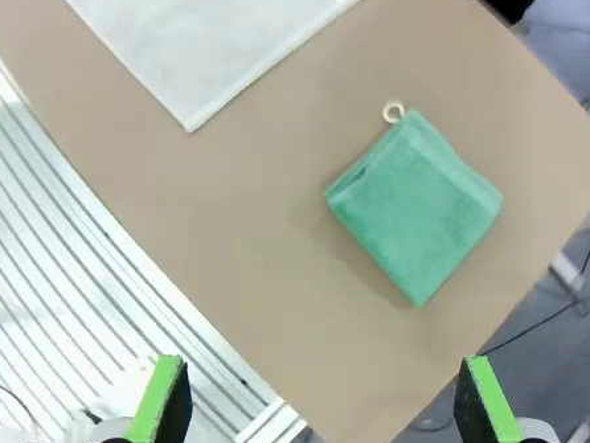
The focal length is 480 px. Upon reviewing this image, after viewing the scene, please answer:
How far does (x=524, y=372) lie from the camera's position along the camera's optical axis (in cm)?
143.5

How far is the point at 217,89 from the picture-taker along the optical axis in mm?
601

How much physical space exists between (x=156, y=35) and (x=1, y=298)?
0.48m

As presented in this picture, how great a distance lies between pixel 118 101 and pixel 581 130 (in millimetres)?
664

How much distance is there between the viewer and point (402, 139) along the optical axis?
58.2cm

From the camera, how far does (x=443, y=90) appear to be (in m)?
0.62

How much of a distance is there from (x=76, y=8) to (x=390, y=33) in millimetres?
467

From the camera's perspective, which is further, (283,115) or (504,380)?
(504,380)

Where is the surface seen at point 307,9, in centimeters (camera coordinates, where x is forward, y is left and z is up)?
(62.9, -1.4, 29.7)

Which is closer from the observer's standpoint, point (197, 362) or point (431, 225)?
point (431, 225)

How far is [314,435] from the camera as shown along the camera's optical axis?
1.40 metres

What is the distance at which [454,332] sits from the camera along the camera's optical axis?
0.56 meters

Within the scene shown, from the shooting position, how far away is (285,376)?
0.54 meters

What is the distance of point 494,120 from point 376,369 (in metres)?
0.37

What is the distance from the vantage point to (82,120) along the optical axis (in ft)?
1.92

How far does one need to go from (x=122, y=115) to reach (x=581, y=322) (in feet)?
5.25

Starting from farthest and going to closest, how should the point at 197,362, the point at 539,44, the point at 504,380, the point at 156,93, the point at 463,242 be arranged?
the point at 539,44 > the point at 504,380 > the point at 197,362 > the point at 156,93 > the point at 463,242

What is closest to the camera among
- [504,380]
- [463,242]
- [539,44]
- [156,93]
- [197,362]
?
[463,242]

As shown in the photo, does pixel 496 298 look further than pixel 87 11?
No

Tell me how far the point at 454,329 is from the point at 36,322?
614mm

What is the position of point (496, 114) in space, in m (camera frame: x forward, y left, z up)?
(0.615, -0.279, 0.151)

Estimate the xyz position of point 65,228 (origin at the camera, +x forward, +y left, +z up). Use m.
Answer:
(0.695, 0.361, -0.009)

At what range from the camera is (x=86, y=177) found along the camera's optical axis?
0.57 metres
